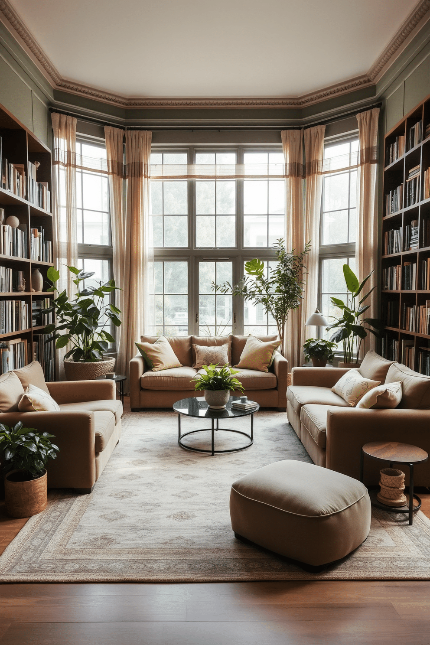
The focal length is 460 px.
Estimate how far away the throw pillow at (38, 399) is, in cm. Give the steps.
Edges: (17, 407), (59, 406)
Physical size ≈ 30.4 cm
Size in pixels = √((59 − 17)² + (407 − 406)²) = 42 px
Distance from the camera = focal length × physical size / size in pixels = 460 × 30.4 / 42 = 333.0 cm
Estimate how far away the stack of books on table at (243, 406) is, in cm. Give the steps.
Edges: (231, 405), (257, 406)
Physical size ≈ 23.7 cm
Size in pixels = √((257 − 231)² + (406 − 405)²) = 26 px
Distance from the camera = focal length × physical size / size in pixels = 460 × 23.7 / 26 = 419.3 cm
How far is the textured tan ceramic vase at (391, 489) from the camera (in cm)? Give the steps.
Edges: (392, 468), (392, 506)
Physical size ≈ 25.6 cm
Size in pixels = 506 − 468 = 38 px
Distance from the camera = focal length × physical size / size in pixels = 460 × 25.6 / 38 = 309.9 cm
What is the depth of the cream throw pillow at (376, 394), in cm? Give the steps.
Edges: (359, 400), (400, 400)
Physical size ≈ 30.4 cm
Size in pixels = 400 − 359 = 41 px
Distance from the camera = focal length × physical size / size in pixels = 460 × 30.4 / 41 = 341.1 cm
